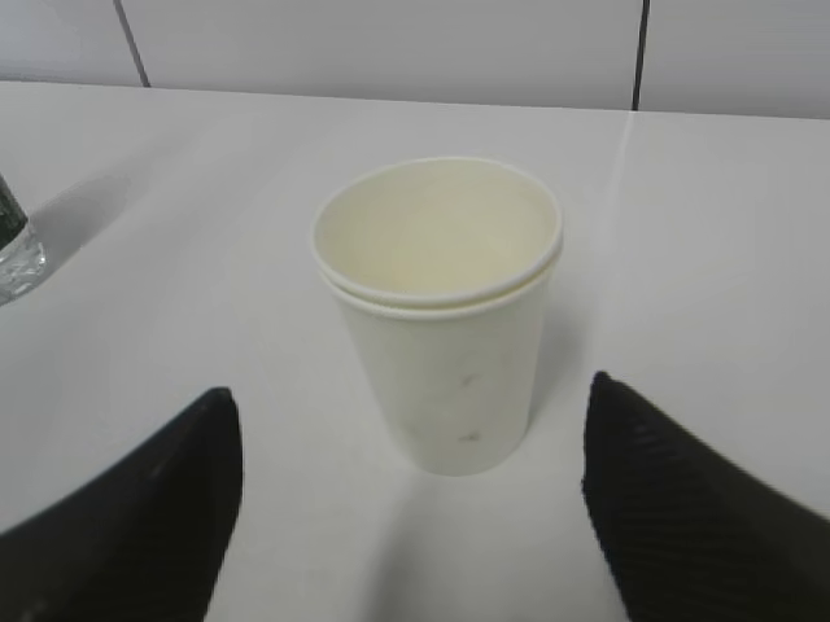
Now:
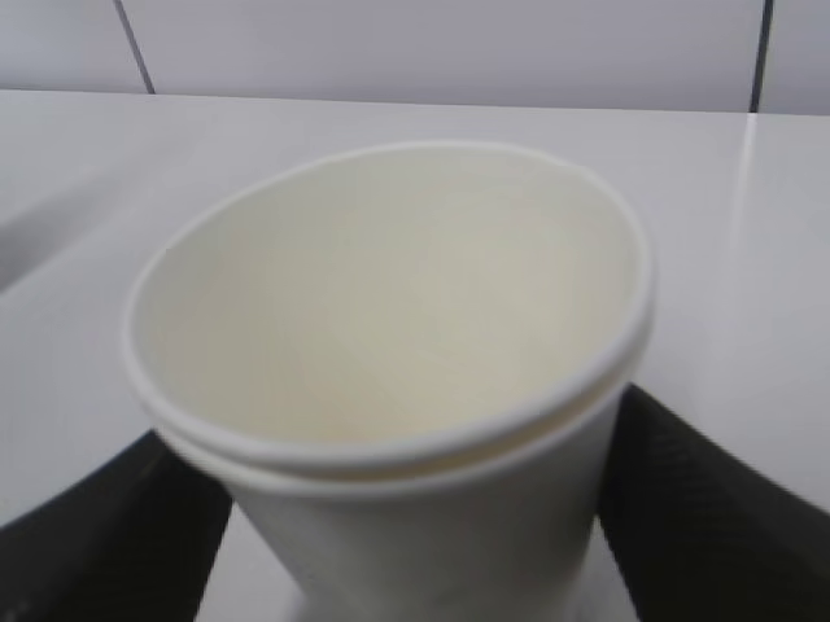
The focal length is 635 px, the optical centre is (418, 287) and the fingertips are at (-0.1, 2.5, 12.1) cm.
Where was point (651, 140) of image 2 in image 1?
[560, 130]
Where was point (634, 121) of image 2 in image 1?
[548, 115]
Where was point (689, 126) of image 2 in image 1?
[586, 119]
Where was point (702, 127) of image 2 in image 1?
[595, 120]
